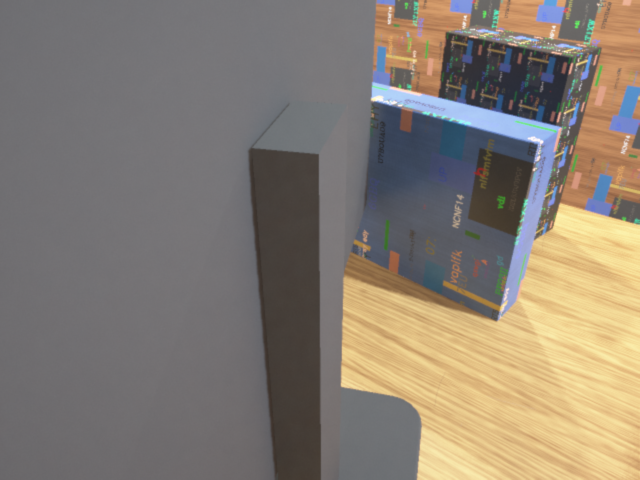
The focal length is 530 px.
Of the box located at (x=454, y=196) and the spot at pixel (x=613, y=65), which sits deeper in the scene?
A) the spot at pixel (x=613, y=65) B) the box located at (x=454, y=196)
A
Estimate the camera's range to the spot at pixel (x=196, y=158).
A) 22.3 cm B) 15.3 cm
B
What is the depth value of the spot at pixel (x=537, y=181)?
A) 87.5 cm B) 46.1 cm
B
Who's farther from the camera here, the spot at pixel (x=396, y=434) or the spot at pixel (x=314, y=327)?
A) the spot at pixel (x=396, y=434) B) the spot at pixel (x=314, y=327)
A
